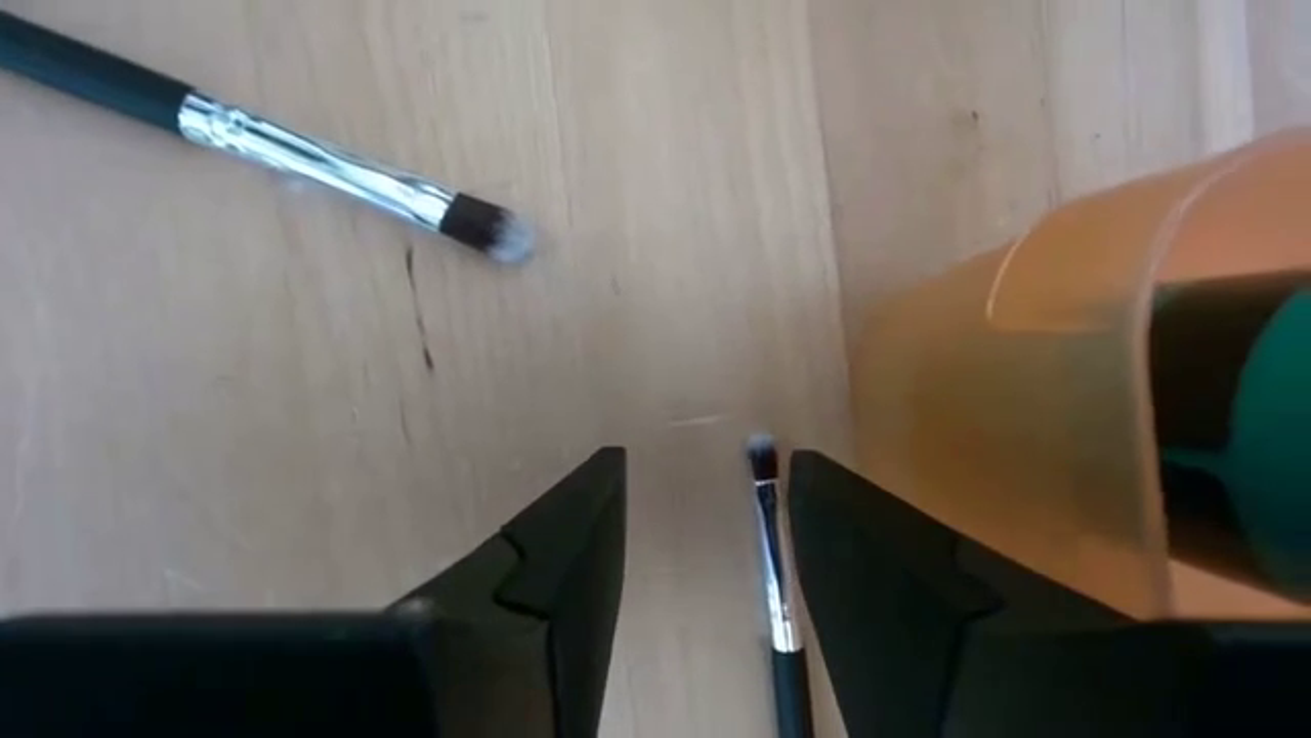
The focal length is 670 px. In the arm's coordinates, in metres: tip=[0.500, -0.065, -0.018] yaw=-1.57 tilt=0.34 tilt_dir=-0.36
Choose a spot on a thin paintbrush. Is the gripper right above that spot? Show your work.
Thin paintbrush: at (44, 54)
Where the gripper would land: (716, 476)
Error right in the image ~ -0.091 m
Error up in the image ~ 0.060 m
Image right, in the arm's axes = (cos(yaw), sin(yaw)) = (cos(-1.57), sin(-1.57)) = (0.001, -1.000)
Image up, in the arm's axes = (-sin(yaw), cos(yaw)) = (1.000, 0.001)
Move = error right * image right + error up * image up = -0.091 * (0.001, -1.000) + 0.060 * (1.000, 0.001) = (0.060, 0.091) m
Goal = tip + move = (0.500, -0.065) + (0.060, 0.091) = (0.560, 0.026) m
Length of the move = sqrt(0.060**2 + 0.091**2) = 0.109 m
Lined up (within 0.02 m)? 0.109 >= 0.02, so no
